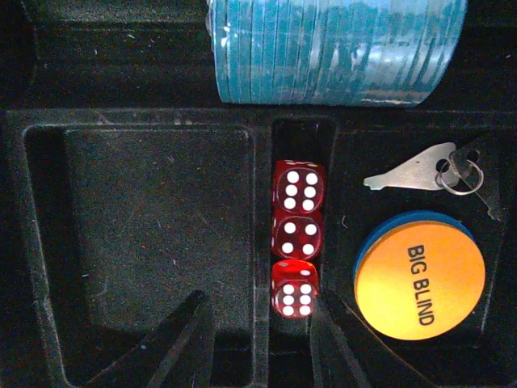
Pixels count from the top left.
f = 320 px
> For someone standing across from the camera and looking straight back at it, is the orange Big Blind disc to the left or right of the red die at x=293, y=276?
left
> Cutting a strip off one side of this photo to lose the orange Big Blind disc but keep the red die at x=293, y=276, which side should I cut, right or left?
right
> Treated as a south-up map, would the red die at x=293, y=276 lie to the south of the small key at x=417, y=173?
no
